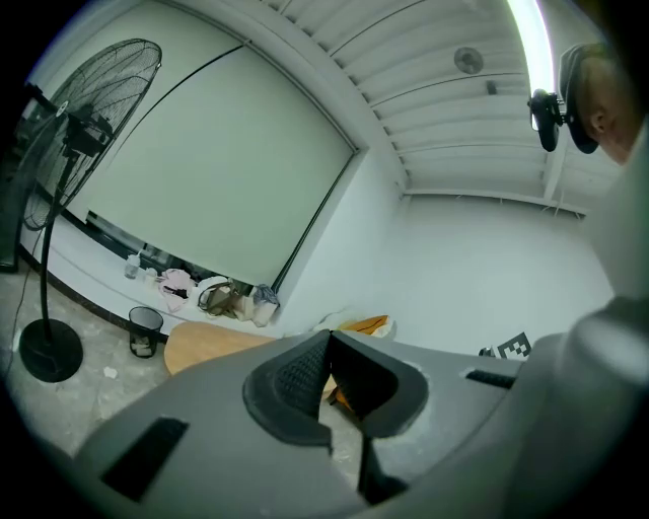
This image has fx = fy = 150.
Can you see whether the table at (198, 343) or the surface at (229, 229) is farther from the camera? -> the surface at (229, 229)
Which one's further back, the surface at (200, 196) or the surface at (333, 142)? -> the surface at (333, 142)
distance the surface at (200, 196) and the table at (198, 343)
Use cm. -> 96.3 cm
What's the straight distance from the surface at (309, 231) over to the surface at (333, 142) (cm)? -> 103.0 cm
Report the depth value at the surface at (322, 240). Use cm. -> 138.7 cm
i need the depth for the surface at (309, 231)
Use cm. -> 152.9 cm
